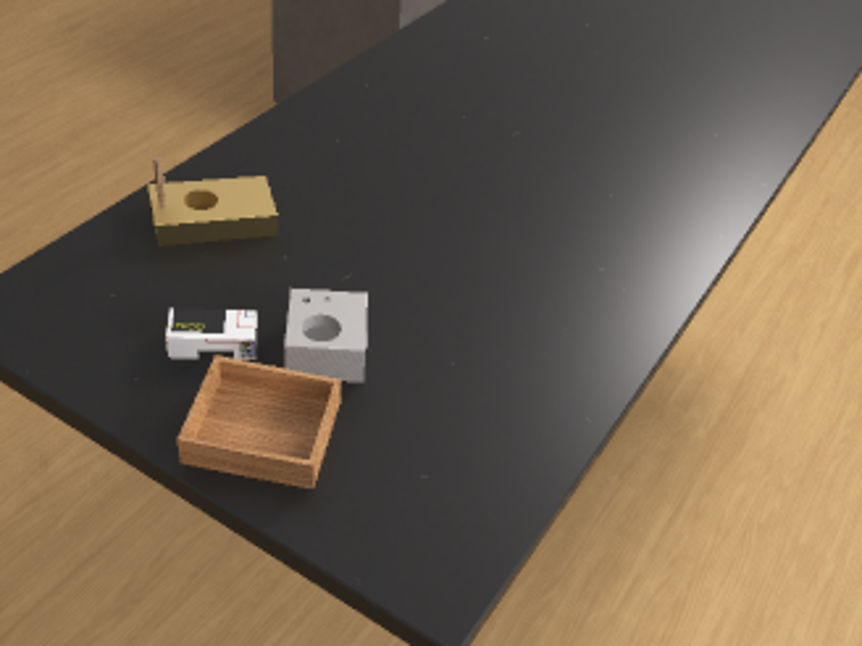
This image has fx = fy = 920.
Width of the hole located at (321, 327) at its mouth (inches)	1.5 in
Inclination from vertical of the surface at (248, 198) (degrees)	90°
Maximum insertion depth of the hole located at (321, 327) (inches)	0.6 in
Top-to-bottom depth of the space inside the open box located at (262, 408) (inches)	1.1 in
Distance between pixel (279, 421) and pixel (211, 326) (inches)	4.6 in
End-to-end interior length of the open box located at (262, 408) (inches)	4.2 in
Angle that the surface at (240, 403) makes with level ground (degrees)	0°
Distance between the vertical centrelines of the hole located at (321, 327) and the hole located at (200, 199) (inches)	9.6 in
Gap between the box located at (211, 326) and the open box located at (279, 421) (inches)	1.0 in
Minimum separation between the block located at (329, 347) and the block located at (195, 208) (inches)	5.3 in
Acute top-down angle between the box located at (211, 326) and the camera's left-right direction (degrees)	4°
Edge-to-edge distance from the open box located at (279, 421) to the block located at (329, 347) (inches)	0.7 in
